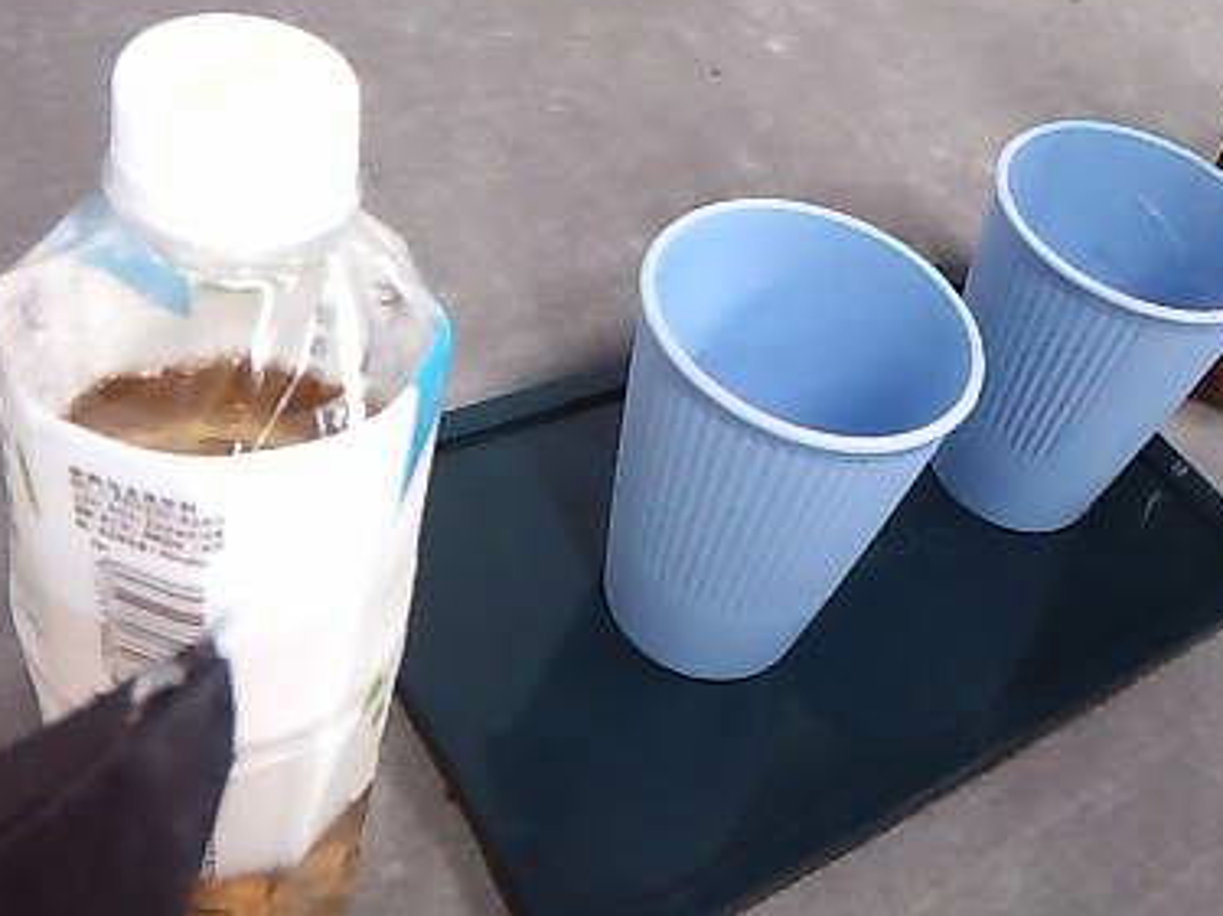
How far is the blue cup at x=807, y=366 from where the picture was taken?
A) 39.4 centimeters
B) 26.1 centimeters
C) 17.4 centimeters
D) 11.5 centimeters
A) 39.4 centimeters
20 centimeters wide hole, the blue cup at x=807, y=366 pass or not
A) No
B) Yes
B) Yes
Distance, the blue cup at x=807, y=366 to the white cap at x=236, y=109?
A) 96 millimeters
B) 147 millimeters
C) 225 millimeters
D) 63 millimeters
C) 225 millimeters
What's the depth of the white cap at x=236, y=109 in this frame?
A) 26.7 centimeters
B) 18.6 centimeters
B) 18.6 centimeters
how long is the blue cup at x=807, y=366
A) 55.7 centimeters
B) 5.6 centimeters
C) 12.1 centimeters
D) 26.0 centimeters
C) 12.1 centimeters
